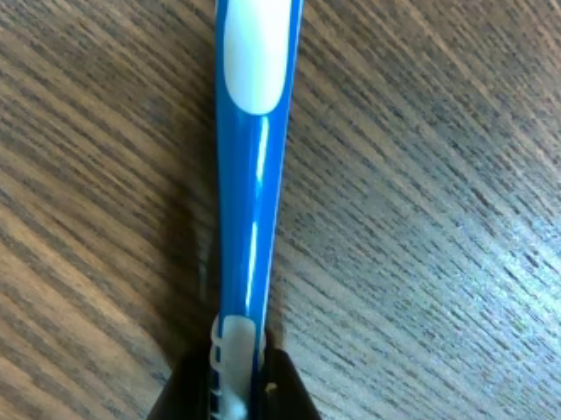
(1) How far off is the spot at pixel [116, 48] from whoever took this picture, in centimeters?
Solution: 7.2
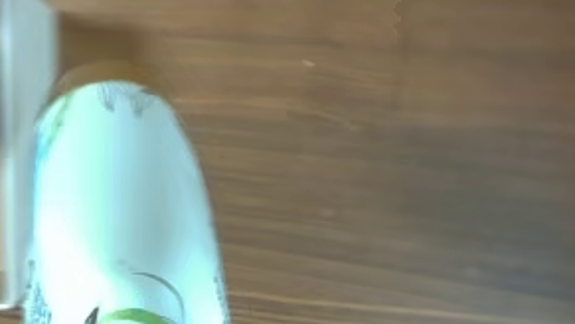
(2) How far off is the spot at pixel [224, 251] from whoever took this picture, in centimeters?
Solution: 43.5
